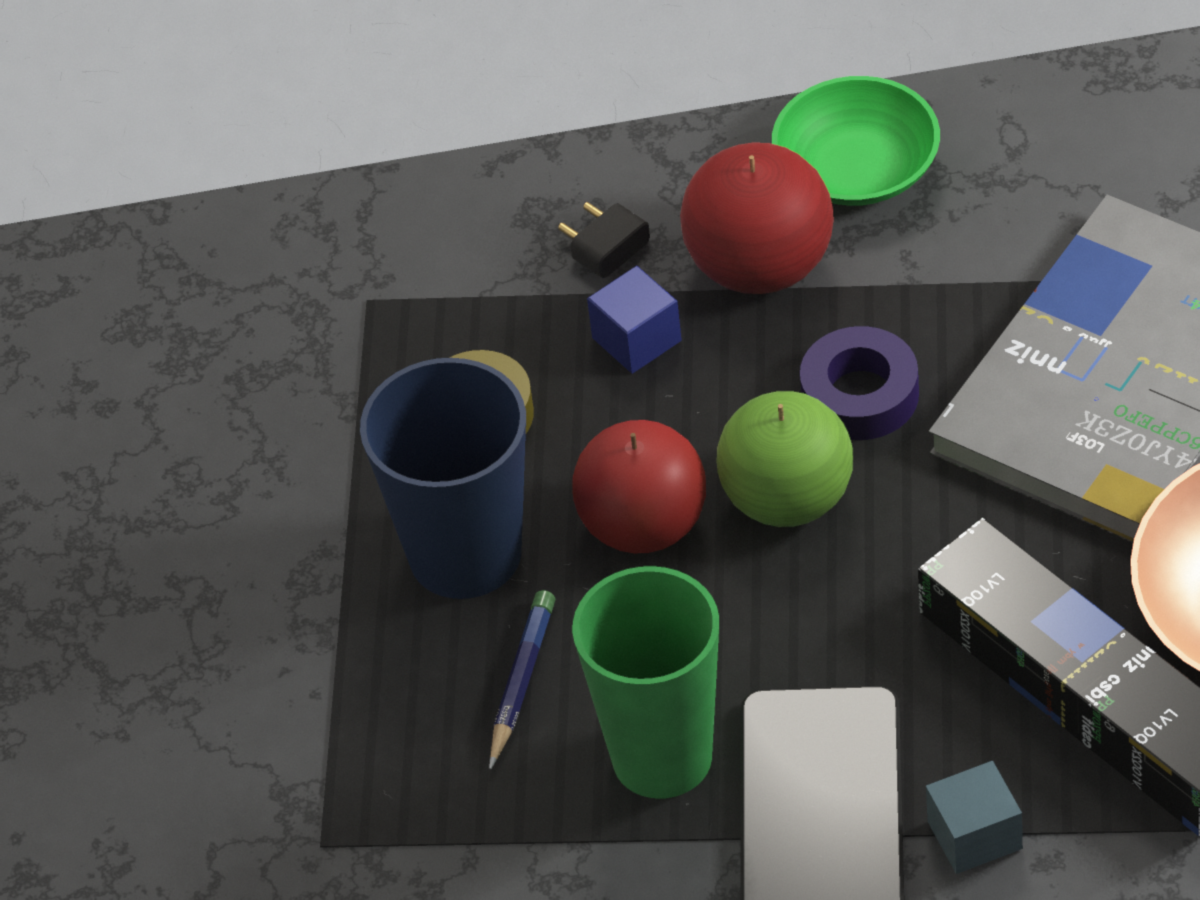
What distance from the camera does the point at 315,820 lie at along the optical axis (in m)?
2.321

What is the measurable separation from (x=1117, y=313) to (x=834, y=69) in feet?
4.701

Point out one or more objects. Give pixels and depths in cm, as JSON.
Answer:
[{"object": "charger", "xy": [607, 239], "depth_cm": 252.0}, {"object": "bowl", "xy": [861, 136], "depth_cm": 256.9}]

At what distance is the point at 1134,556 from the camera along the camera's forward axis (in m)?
2.338

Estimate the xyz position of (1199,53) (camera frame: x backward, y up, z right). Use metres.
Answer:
(-2.592, 0.214, 0.323)

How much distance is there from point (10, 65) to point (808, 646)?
1739mm

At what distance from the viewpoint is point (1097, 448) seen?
2402mm

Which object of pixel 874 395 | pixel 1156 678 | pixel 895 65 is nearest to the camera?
pixel 1156 678

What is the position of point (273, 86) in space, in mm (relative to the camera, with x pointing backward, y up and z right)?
(-3907, 295, -265)

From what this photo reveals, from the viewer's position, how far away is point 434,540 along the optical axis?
2.353m

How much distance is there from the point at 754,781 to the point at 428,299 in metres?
0.364

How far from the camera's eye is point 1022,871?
226.9 centimetres

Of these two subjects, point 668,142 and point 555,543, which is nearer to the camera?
point 555,543

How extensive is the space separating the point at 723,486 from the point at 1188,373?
24.5cm

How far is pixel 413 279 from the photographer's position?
8.321ft

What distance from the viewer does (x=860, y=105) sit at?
257.2 centimetres

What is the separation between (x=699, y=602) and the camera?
2.260 metres

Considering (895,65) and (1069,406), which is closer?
(1069,406)
